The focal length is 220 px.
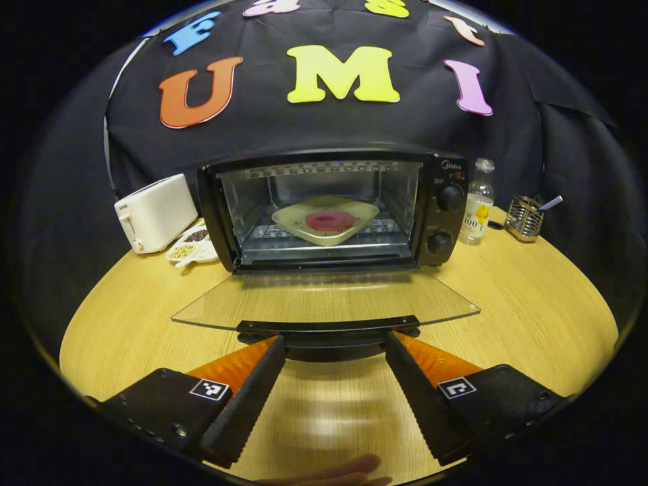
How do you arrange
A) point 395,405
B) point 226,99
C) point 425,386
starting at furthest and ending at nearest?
1. point 226,99
2. point 395,405
3. point 425,386

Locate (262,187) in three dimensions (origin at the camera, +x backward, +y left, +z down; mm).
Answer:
(-433, 132, -133)

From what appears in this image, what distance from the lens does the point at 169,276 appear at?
1.143 feet

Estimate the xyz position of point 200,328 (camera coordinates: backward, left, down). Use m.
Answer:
(-0.242, 0.173, 0.132)

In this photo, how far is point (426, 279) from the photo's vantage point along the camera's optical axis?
0.998 ft

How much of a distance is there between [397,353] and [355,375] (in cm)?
10.2

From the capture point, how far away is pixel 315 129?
54.8 cm

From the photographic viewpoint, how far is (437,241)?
0.265m

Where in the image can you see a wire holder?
(525, 217)

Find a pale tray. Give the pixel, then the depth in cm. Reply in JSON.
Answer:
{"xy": [325, 219], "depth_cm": 35.9}

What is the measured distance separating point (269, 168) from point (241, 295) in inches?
8.28

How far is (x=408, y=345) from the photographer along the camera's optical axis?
11.7cm

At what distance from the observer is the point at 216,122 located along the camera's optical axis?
50.2cm

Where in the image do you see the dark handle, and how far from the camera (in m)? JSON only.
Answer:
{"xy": [329, 329], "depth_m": 0.149}

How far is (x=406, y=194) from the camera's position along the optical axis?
0.285m

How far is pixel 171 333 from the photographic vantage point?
0.746 ft

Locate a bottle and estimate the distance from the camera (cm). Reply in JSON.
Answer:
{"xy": [476, 211], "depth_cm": 32.9}

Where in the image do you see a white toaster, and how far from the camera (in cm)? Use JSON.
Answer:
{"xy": [155, 212], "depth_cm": 38.7}

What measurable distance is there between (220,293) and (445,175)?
0.372 metres

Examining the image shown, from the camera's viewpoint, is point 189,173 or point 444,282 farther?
point 189,173

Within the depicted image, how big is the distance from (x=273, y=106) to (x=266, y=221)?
1.389ft

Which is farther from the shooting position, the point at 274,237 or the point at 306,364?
the point at 274,237
